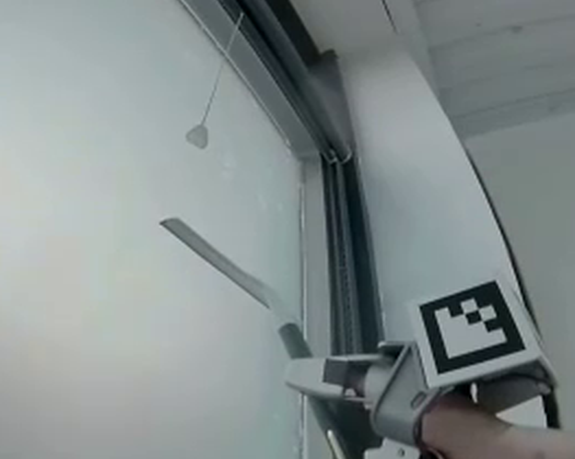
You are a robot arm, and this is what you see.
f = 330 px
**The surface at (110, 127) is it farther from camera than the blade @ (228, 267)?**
No

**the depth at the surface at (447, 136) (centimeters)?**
It's about 75.4 cm away.

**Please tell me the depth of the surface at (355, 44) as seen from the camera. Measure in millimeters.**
Maybe 1244 mm.

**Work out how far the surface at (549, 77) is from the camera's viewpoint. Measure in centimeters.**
About 148.6 cm.

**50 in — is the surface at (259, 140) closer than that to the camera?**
Yes

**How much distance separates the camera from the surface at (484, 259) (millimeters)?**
About 532 mm.

